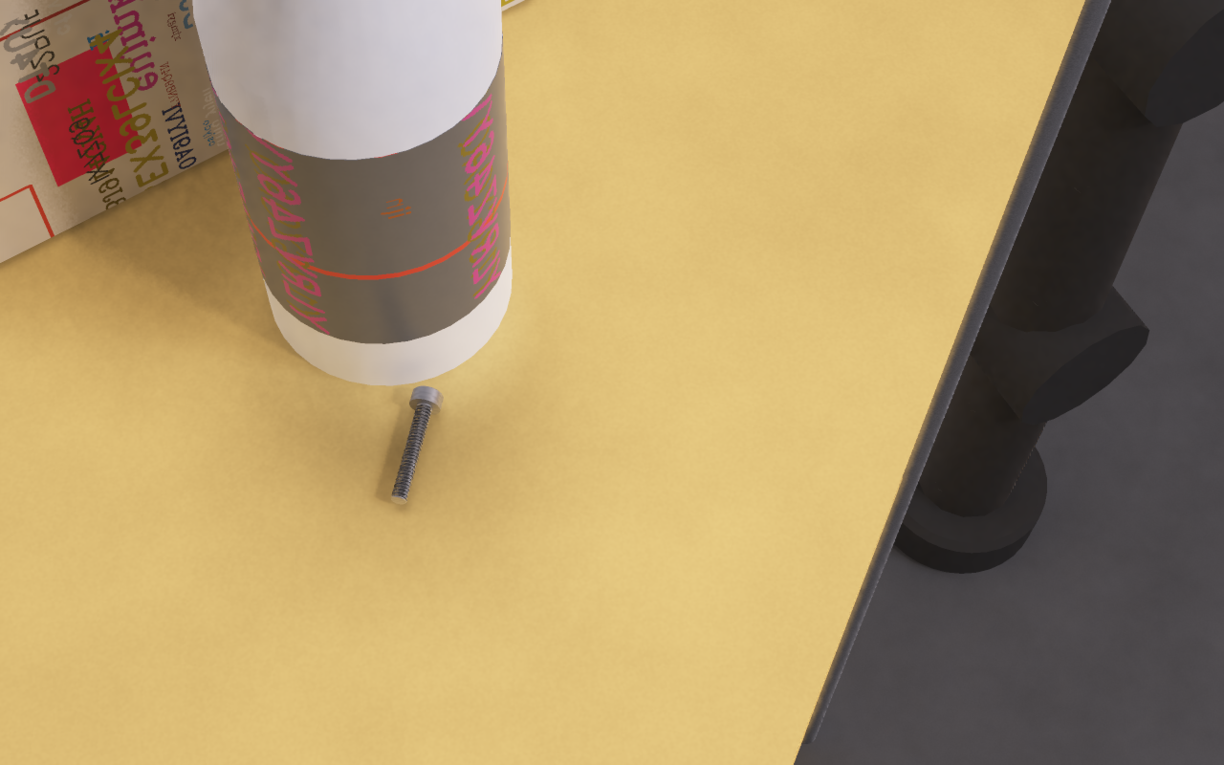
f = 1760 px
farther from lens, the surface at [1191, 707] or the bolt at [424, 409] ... the surface at [1191, 707]
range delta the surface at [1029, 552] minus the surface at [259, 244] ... 65.6 cm
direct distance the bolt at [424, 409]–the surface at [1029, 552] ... 69.6 cm
